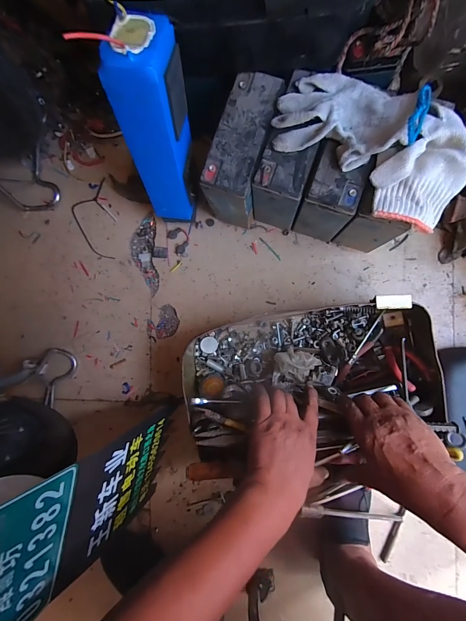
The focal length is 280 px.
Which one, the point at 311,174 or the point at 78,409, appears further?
the point at 78,409

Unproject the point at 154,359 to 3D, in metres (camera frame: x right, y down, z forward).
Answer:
(-0.166, 0.105, 0.601)

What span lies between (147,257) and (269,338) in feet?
1.016

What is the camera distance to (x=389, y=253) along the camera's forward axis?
553mm

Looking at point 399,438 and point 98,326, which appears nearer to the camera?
point 399,438

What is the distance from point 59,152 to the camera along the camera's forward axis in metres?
0.612

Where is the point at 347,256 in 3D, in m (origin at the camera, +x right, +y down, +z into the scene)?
(0.228, -0.107, 0.563)

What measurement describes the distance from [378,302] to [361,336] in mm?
88

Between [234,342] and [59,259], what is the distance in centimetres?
41.9

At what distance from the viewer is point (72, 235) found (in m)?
0.614

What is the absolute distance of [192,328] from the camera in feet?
1.948

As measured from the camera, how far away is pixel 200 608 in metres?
0.257

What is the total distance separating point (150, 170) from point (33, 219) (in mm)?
361

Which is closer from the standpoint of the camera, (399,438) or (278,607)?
(399,438)

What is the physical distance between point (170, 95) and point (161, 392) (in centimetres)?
51.3

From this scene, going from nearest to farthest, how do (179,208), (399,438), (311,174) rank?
(399,438) → (311,174) → (179,208)

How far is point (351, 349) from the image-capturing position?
0.494 m

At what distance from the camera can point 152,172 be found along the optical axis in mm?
434

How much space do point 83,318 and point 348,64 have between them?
646 millimetres

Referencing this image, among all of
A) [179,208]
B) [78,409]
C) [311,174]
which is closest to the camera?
[311,174]

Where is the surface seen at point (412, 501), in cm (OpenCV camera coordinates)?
(19.4, 20.7, 30.6)

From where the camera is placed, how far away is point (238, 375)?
552 mm

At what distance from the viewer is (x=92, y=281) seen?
0.611 m
